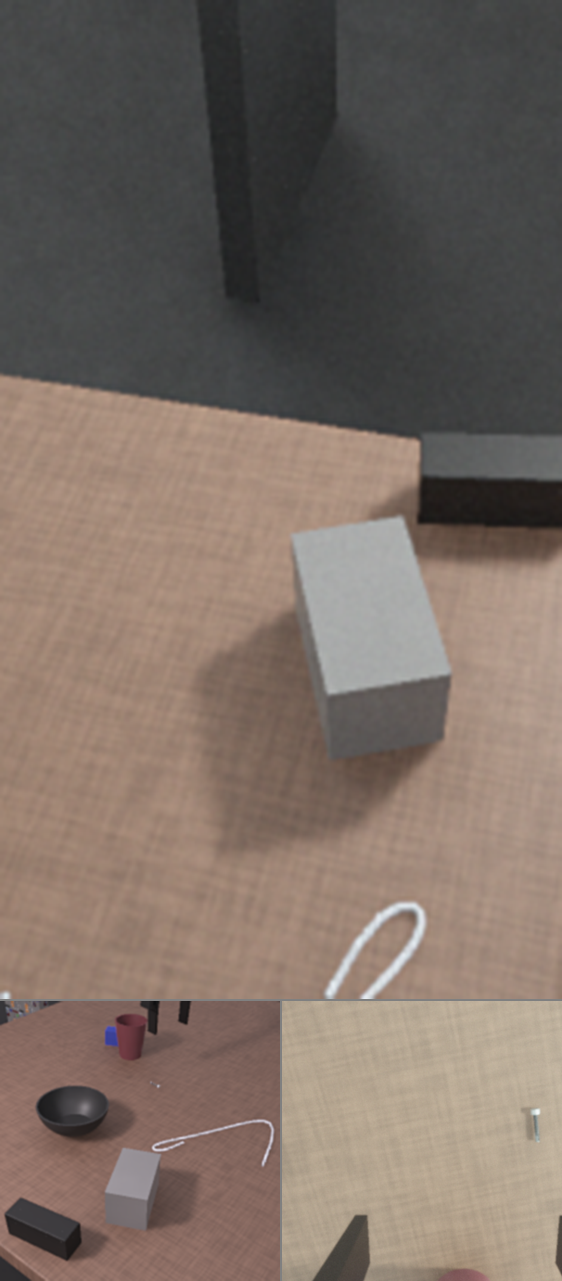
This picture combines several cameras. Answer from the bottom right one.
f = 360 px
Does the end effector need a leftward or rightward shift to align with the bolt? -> right
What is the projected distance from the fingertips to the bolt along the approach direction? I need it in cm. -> about 9.2 cm
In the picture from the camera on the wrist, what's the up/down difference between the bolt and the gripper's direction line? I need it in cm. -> up: 3.1 cm
